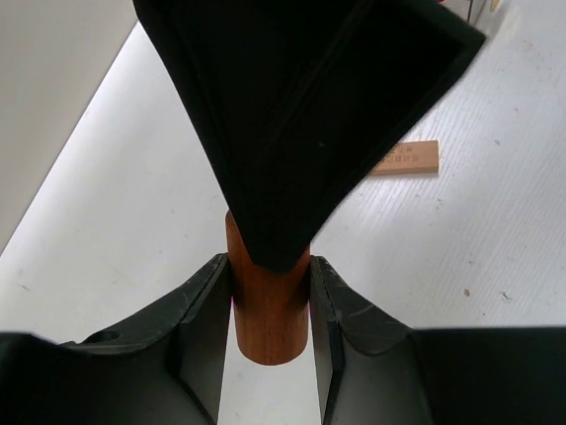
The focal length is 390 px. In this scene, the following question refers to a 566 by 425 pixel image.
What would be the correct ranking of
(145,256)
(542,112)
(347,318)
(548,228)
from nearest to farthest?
(347,318) → (548,228) → (542,112) → (145,256)

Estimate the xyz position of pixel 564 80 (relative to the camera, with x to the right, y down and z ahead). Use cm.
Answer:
(23.4, -10.9, 31.9)

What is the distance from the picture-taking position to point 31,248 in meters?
0.472

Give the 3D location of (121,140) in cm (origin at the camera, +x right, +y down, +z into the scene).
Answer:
(-19.4, -8.6, 46.5)

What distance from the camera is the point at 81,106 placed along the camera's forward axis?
49.4cm

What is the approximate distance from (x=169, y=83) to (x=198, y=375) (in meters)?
0.432

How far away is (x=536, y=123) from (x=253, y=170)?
316mm

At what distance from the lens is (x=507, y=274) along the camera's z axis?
29.8 cm

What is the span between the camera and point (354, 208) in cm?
35.2

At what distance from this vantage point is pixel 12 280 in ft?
1.540

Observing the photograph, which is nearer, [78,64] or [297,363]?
[297,363]

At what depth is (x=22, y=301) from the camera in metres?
0.456

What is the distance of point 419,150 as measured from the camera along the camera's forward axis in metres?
0.333

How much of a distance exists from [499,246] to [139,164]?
0.376 m

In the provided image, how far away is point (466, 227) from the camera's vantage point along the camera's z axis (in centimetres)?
31.6

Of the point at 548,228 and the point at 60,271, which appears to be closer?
the point at 548,228

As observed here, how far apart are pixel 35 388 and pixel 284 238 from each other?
0.248 feet

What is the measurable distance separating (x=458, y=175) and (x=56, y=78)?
45.4cm

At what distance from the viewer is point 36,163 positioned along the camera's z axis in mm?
476

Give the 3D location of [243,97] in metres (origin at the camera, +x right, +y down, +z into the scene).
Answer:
(-0.009, -0.026, 0.089)

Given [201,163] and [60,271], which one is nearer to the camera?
[201,163]

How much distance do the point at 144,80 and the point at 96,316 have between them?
28.4 cm

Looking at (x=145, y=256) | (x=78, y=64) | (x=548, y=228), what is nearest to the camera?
(x=548, y=228)
